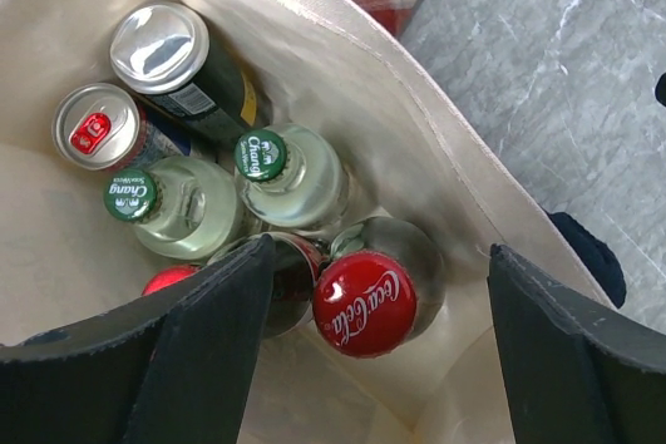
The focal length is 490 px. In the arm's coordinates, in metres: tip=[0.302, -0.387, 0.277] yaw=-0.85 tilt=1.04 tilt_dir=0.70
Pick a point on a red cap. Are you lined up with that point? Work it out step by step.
Red cap: at (364, 302)
Where the gripper would land if lowered vertically: (380, 252)
Offset right in the image ≈ -0.003 m
Offset up in the image ≈ -0.014 m
Image right, in the arm's axes = (cos(yaw), sin(yaw)) = (cos(-0.85), sin(-0.85)) = (0.660, -0.751)
Image up, in the arm's axes = (-sin(yaw), cos(yaw)) = (0.751, 0.660)
Move = offset right * image right + offset up * image up = -0.003 * (0.660, -0.751) + (-0.014) * (0.751, 0.660) = (-0.012, -0.007) m
Target = tip + move = (0.302, -0.387) + (-0.012, -0.007) = (0.290, -0.394) m
Distance to move = sqrt((-0.012)^2 + (-0.007)^2) = 0.014 m
Lined up (within 0.02 m)? 0.014 < 0.02, so yes
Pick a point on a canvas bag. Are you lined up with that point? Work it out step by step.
Canvas bag: at (410, 419)
Where the gripper would land if lowered vertically: (380, 252)
Offset right in the image ≈ 0.024 m
Offset up in the image ≈ -0.118 m
Image right, in the arm's axes = (cos(yaw), sin(yaw)) = (cos(-0.85), sin(-0.85)) = (0.660, -0.751)
Image up, in the arm's axes = (-sin(yaw), cos(yaw)) = (0.751, 0.660)
Move = offset right * image right + offset up * image up = 0.024 * (0.660, -0.751) + (-0.118) * (0.751, 0.660) = (-0.073, -0.096) m
Target = tip + move = (0.302, -0.387) + (-0.073, -0.096) = (0.229, -0.483) m
Distance to move = sqrt((-0.073)^2 + (-0.096)^2) = 0.121 m
Lined up (within 0.02 m)? 0.121 >= 0.02, so no
